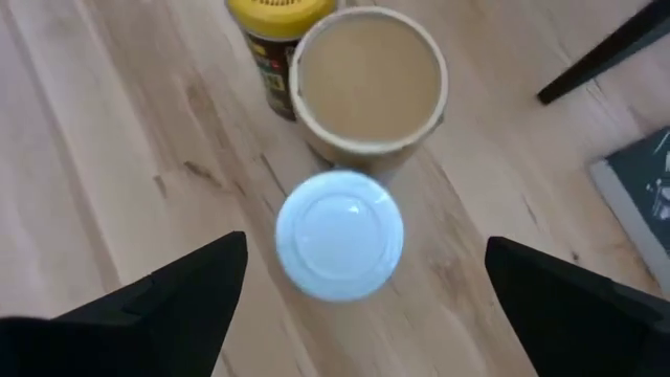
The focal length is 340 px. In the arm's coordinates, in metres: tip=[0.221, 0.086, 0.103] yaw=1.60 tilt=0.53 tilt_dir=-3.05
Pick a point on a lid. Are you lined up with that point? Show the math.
Lid: pixel (338, 237)
Where the gripper would land: (368, 248)
Error right in the image ≈ -0.010 m
Error up in the image ≈ 0.004 m
Image right, in the arm's axes = (cos(yaw), sin(yaw)) = (cos(1.60), sin(1.60)) = (-0.029, 1.000)
Image up, in the arm's axes = (-sin(yaw), cos(yaw)) = (-1.000, -0.029)
Move = error right · image right + error up · image up = -0.010 · (-0.029, 1.000) + 0.004 · (-1.000, -0.029) = (-0.004, -0.010) m
Target = tip + move = (0.221, 0.086) + (-0.004, -0.010) = (0.217, 0.076) m
Distance to move = √((-0.004)² + (-0.010)²) = 0.011 m
Lined up (within 0.02 m)? 0.011 < 0.02, so yes
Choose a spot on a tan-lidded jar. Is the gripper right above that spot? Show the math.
Tan-lidded jar: pixel (369, 80)
Where the gripper would land: (368, 248)
Error right in the image ≈ 0.001 m
Error up in the image ≈ 0.061 m
Image right, in the arm's axes = (cos(yaw), sin(yaw)) = (cos(1.60), sin(1.60)) = (-0.029, 1.000)
Image up, in the arm's axes = (-sin(yaw), cos(yaw)) = (-1.000, -0.029)
Move = error right · image right + error up · image up = 0.001 · (-0.029, 1.000) + 0.061 · (-1.000, -0.029) = (-0.061, -0.001) m
Target = tip + move = (0.221, 0.086) + (-0.061, -0.001) = (0.160, 0.085) m
Distance to move = √((-0.061)² + (-0.001)²) = 0.061 m
Lined up (within 0.02 m)? 0.061 ≥ 0.02, so no
